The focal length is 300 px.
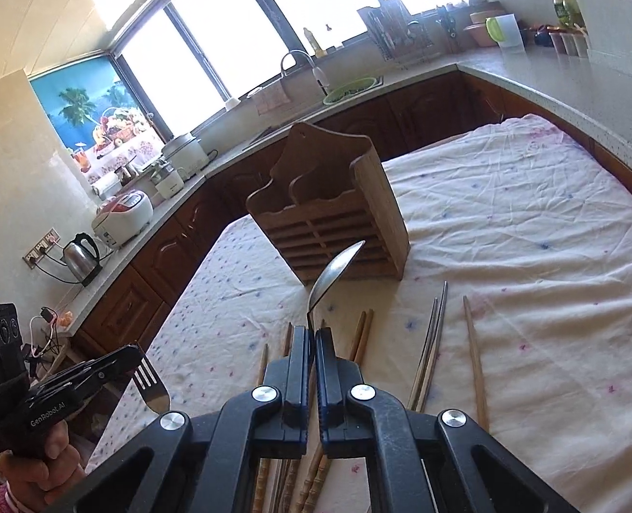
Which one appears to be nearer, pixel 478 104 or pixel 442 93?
pixel 478 104

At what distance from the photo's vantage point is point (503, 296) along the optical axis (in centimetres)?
23.0

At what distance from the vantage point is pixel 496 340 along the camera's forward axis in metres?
0.205

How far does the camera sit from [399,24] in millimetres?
1140

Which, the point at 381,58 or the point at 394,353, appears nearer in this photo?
the point at 394,353

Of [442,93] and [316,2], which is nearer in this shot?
[442,93]

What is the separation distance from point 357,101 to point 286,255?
1.070 m

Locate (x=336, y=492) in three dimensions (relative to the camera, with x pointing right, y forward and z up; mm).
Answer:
(17, 171, -178)

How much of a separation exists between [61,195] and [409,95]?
1895 mm

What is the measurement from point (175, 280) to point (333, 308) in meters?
1.154

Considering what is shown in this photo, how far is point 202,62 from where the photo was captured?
5.854 ft

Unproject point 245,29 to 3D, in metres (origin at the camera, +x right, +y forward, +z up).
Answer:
(-0.487, 1.605, 1.604)

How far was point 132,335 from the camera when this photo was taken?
100.3 cm

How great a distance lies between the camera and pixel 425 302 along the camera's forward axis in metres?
0.277

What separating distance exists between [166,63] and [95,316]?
205.7cm

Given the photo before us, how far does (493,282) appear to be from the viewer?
0.812ft

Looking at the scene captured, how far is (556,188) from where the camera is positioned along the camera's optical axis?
0.914ft

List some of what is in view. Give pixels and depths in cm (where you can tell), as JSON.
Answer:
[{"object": "metal spoon", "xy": [333, 272]}, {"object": "metal fork", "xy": [150, 385], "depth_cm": 19.8}, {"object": "kettle", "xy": [79, 257], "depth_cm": 112.1}]
